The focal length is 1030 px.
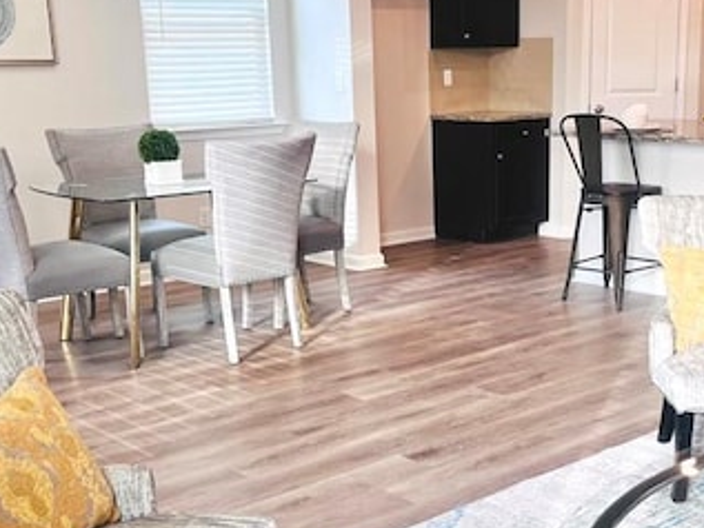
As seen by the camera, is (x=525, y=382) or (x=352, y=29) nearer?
(x=525, y=382)

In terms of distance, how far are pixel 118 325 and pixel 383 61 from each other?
117 inches

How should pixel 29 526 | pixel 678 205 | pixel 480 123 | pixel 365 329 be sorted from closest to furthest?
pixel 29 526 → pixel 678 205 → pixel 365 329 → pixel 480 123

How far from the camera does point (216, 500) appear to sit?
10.5 ft

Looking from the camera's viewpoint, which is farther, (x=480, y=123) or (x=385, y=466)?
(x=480, y=123)

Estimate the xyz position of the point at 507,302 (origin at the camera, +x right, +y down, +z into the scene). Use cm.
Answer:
(86, 21, 565)

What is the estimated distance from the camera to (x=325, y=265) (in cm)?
693

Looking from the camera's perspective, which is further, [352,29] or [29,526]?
[352,29]

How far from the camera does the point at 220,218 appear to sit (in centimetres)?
447

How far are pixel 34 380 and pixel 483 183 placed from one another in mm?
5623

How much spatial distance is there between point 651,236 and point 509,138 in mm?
4243

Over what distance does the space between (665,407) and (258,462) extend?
1368mm

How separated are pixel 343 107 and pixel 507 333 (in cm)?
216

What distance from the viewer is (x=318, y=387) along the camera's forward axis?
4314 millimetres

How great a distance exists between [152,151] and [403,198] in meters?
3.06

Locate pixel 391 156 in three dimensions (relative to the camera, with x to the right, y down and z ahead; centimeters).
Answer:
(29, -77, 747)

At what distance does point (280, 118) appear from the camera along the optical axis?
275 inches

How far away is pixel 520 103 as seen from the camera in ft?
25.5

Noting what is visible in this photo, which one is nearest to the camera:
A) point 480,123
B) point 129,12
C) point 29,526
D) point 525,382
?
point 29,526

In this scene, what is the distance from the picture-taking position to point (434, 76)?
7.66m

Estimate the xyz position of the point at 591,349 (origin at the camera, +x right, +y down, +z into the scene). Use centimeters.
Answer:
(110, 39, 466)

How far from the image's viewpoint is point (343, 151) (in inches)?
211

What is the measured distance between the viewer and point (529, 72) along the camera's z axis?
7.69 m
